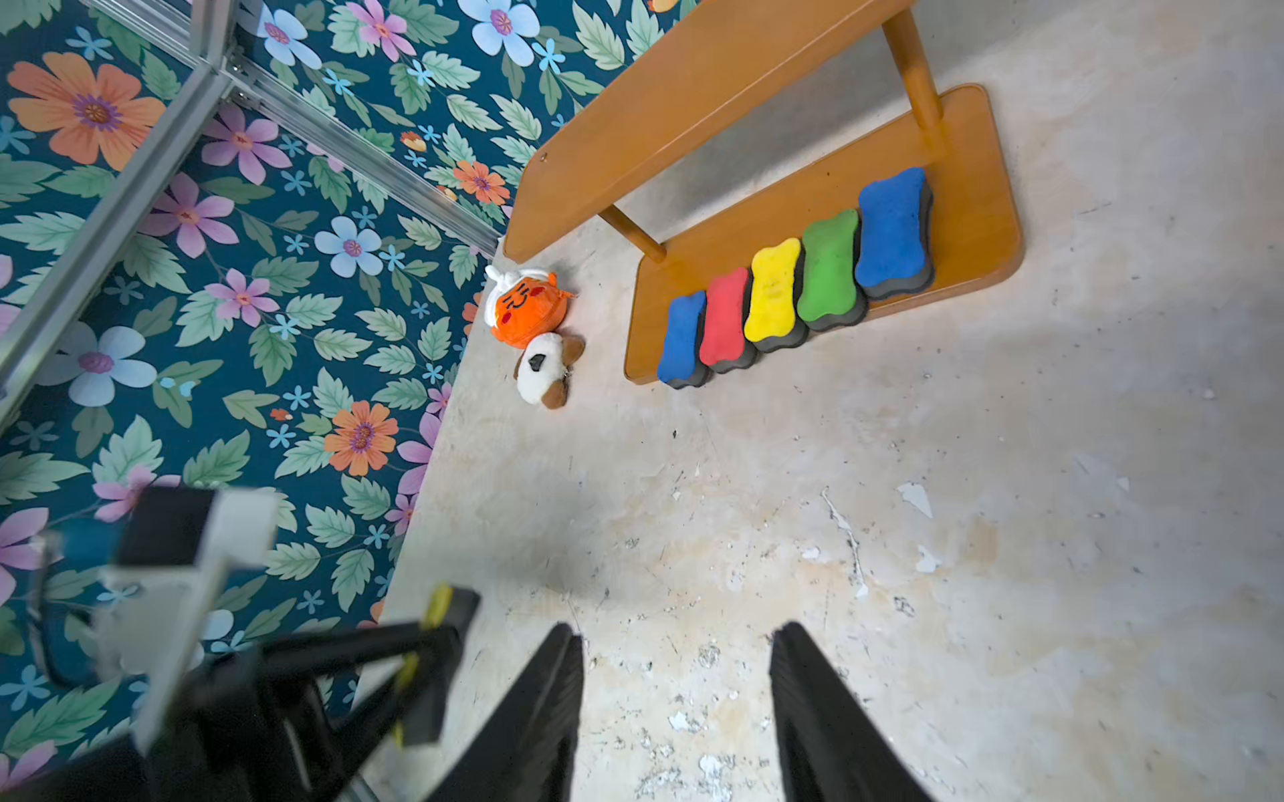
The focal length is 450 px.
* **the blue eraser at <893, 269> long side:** 67 mm
